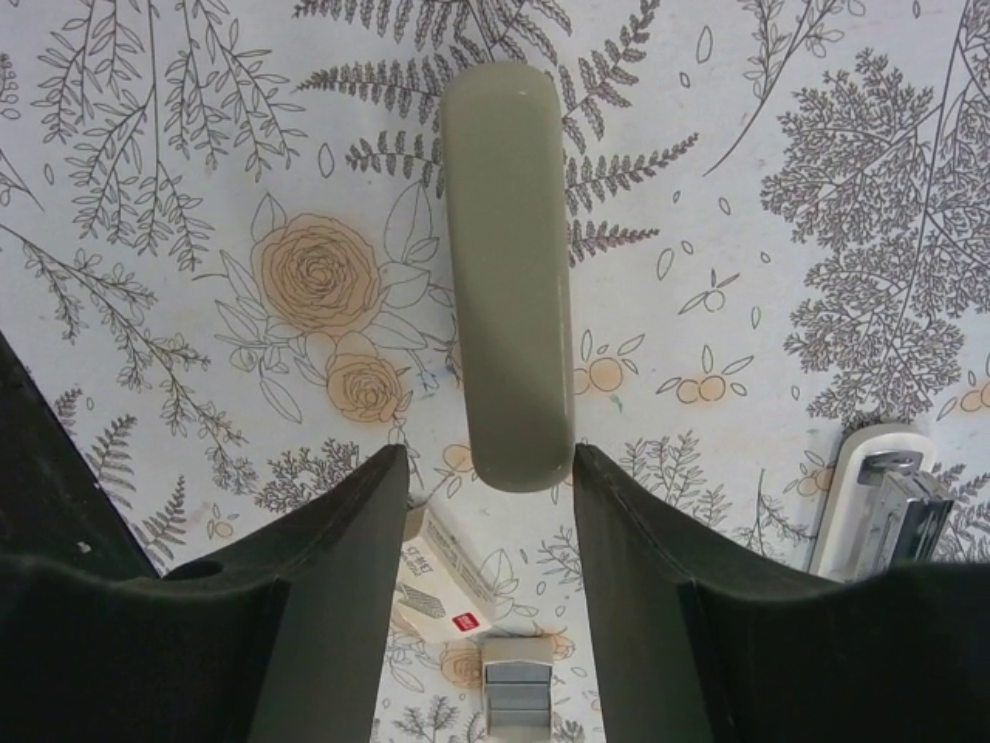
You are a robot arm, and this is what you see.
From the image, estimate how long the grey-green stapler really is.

10.5 cm

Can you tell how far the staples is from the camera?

26.2 cm

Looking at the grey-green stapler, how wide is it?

2.7 cm

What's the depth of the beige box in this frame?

22.5 cm

